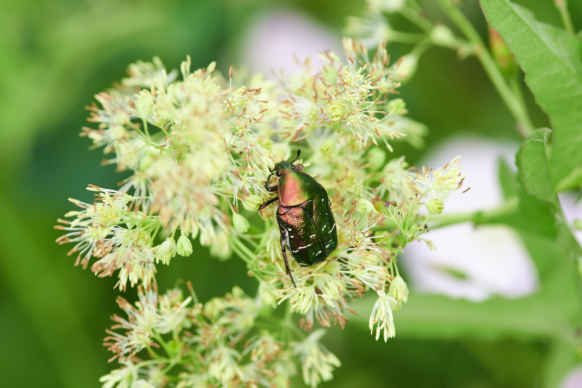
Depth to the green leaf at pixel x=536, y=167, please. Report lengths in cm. 10.8cm
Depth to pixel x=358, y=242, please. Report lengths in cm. 10.8cm
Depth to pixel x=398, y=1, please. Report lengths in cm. 15.5cm
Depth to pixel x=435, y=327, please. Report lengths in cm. 15.8cm
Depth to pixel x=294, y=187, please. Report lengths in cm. 11.5cm
